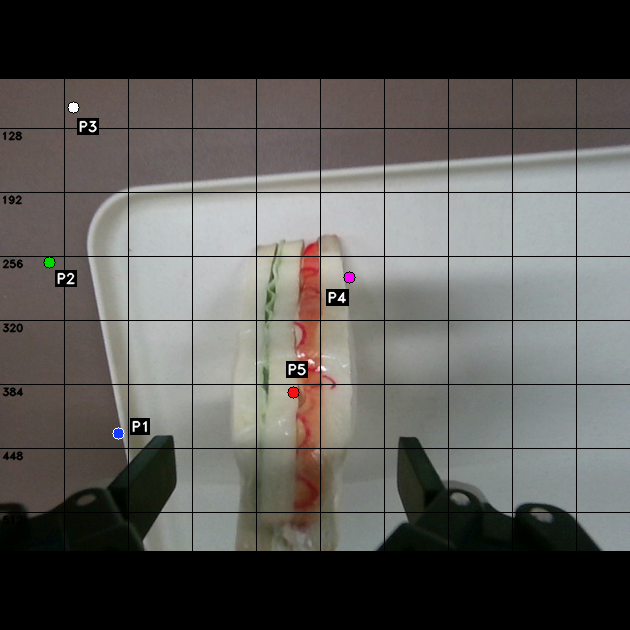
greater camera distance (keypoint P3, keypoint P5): Keypoint P3.
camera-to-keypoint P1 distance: 24 cm.
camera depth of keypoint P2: 22 cm.
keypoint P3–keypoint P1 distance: 19 cm.
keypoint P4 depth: 21 cm.
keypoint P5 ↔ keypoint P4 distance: 9 cm.
